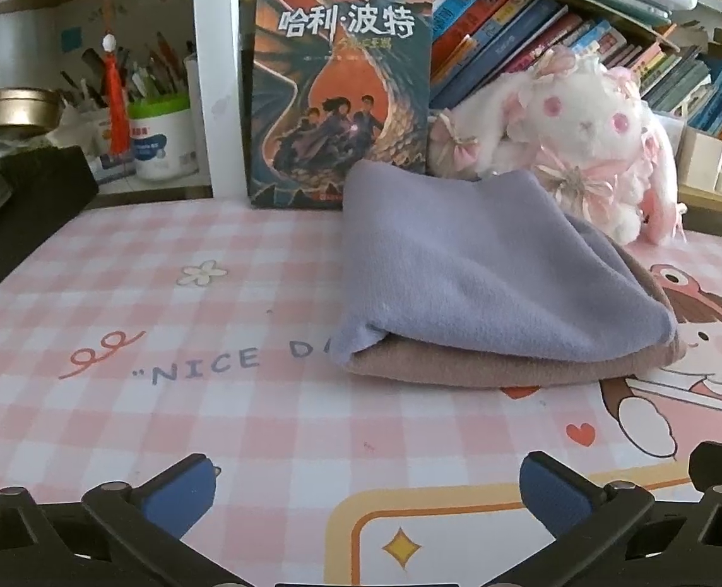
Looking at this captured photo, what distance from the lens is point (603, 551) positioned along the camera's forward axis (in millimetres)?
62

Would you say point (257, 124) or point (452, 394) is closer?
point (452, 394)

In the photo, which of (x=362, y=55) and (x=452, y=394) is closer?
(x=452, y=394)

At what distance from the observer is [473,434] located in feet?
0.704

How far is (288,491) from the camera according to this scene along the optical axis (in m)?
0.186

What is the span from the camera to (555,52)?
363 mm

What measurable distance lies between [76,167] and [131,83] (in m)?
0.160

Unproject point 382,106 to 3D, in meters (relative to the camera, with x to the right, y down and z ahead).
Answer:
(0.018, -0.163, 0.388)

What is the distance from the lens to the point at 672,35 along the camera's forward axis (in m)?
0.442

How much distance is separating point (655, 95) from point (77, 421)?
65.2cm

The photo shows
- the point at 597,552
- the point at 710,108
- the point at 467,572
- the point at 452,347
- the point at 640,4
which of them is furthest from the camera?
the point at 710,108

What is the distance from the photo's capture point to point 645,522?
2.78 inches

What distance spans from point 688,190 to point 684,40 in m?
0.212

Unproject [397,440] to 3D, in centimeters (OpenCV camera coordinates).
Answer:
(1.7, 6.8, 21.2)

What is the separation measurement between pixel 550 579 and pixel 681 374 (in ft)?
0.853

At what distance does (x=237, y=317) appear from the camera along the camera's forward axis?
11.63 inches

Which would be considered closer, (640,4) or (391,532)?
(391,532)

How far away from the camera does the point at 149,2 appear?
593mm

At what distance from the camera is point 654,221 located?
38.4 cm

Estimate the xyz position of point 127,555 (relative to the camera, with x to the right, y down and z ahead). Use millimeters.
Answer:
(-40, 43, 63)

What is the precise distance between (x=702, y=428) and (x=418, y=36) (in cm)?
36.4

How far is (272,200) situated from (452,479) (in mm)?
320

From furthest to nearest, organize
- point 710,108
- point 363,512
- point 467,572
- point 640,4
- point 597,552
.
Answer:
point 710,108 → point 640,4 → point 363,512 → point 467,572 → point 597,552
